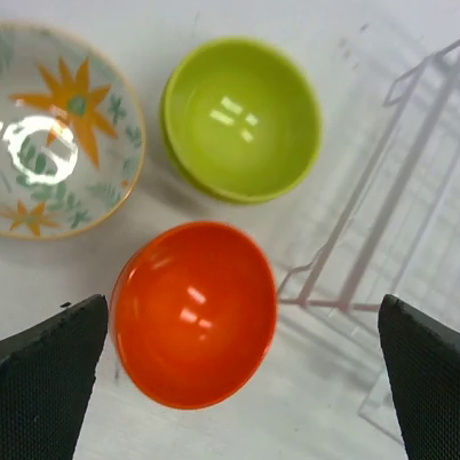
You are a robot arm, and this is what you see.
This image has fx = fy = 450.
the orange-red bowl @ (195, 296) lateral side vs the fingertips - Left.
forward distance from the gripper tips along the approach axis to the cream flower-patterned bowl @ (24, 131) - 16.8 cm.
the lime-green bowl @ (240, 108) forward separation from the jaw tips along the approach axis - 21.9 cm.
TCP lateral offset to the cream flower-patterned bowl @ (24, 131) - 14.4 cm to the left.
the orange-red bowl @ (195, 296) offset from the fingertips along pointing direction - 10.5 cm.
